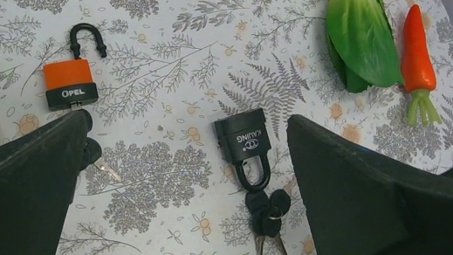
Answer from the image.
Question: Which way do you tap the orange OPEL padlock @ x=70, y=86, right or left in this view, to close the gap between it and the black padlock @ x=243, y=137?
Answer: right

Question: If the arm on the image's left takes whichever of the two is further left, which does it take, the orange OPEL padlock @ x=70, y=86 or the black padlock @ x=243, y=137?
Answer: the orange OPEL padlock

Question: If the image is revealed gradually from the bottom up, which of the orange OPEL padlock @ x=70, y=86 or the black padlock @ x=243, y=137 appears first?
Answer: the black padlock

